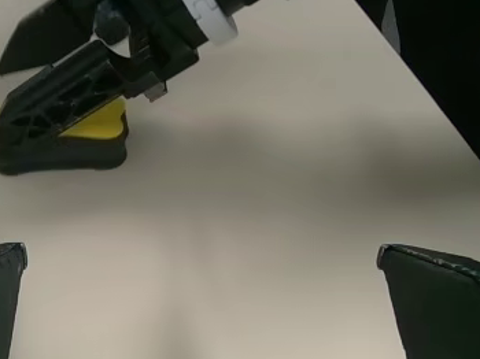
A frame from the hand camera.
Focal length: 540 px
The estimated width of the small black knob at 110,22 is 16 millimetres.
The small black knob at 110,22 lies at roughly 205 millimetres from the camera.
